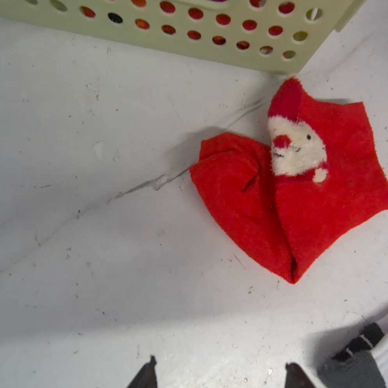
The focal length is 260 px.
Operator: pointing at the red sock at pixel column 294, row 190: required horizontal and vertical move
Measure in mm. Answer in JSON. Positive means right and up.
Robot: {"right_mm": 42, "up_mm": 36}
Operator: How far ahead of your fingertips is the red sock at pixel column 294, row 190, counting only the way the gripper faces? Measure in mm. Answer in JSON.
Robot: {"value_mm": 90}
